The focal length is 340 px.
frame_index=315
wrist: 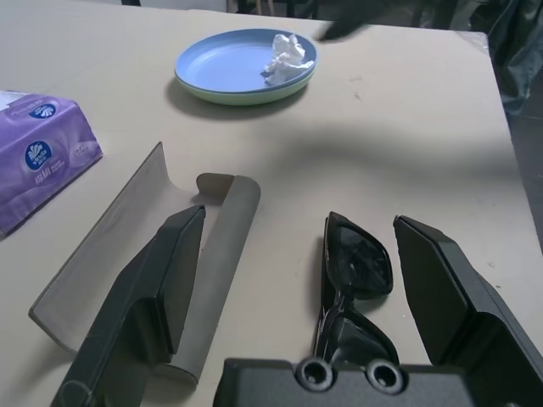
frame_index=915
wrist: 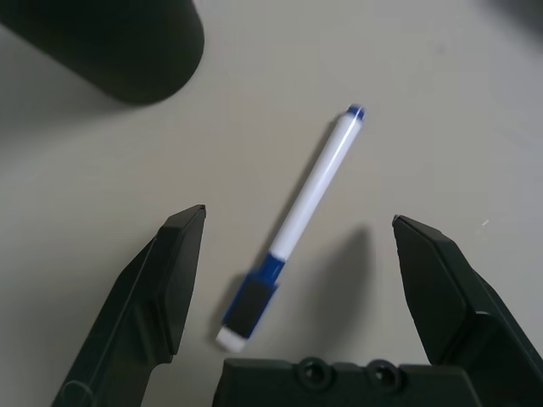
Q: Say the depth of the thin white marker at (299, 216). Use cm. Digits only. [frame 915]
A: 15.2
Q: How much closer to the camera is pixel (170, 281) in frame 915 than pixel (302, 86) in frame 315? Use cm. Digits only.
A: 34.7
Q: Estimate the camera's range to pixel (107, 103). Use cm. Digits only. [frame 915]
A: 18.5
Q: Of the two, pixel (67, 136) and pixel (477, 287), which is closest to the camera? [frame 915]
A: pixel (477, 287)
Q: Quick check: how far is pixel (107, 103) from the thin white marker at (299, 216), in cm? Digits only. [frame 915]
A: 12.5
